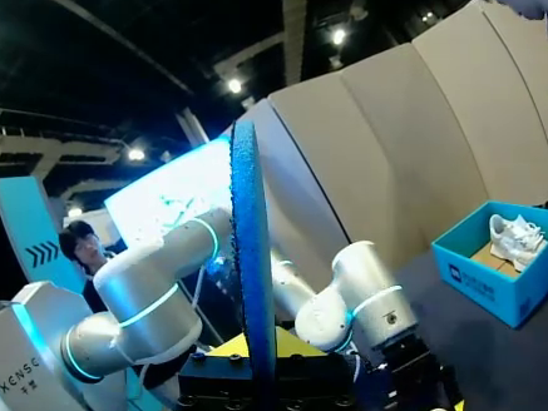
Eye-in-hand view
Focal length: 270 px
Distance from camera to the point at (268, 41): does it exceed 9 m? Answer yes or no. No
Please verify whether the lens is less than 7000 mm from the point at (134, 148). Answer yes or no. Yes
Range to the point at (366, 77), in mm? 1929 mm
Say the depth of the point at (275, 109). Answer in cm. 179.7 cm
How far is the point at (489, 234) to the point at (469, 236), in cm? 10.6 cm
